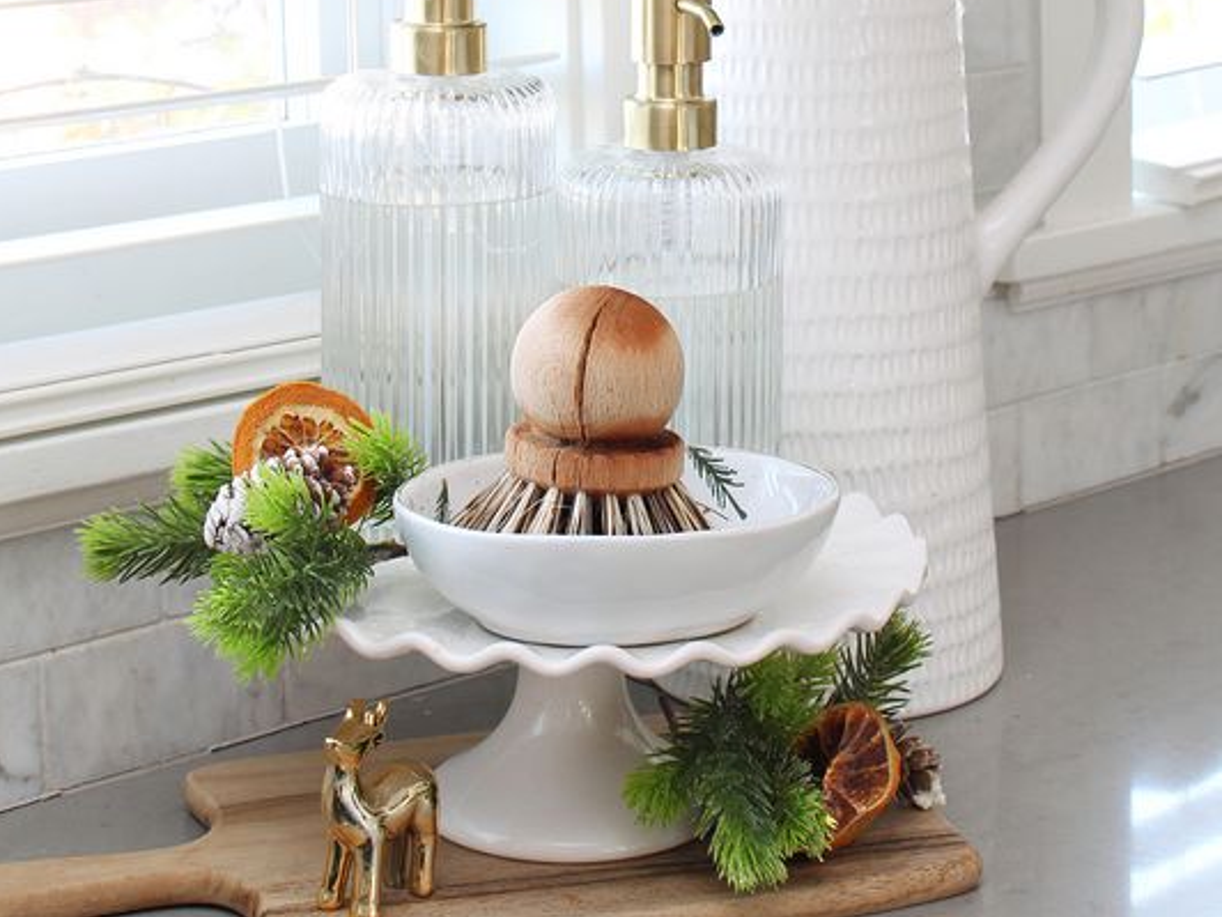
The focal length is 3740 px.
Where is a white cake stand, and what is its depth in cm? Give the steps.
Pixel: (591, 692)
Edges: (444, 766), (922, 568)
Span in the image = √((922 − 444)² + (766 − 568)²) = 517 px
Physical span ≈ 16.7 cm
Depth = focal length × physical span / span in the image = 3740 × 16.7 / 517 = 120.8 cm
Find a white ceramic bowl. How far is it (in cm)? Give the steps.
Pixel: (621, 561)
Edges: (419, 566), (818, 548)
Span in the image = √((818 − 419)² + (566 − 548)²) = 399 px
Physical span ≈ 12.3 cm
Depth = focal length × physical span / span in the image = 3740 × 12.3 / 399 = 115.3 cm
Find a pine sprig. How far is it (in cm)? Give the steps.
Pixel: (761, 750)
Edges: (653, 823), (910, 617)
Span in the image = √((910 − 653)² + (823 − 617)²) = 329 px
Physical span ≈ 10.5 cm
Depth = focal length × physical span / span in the image = 3740 × 10.5 / 329 = 119.4 cm
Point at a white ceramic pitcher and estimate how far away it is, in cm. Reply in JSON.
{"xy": [892, 180], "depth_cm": 135.1}
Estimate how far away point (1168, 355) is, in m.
1.739
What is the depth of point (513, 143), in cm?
127.0
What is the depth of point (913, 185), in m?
1.356
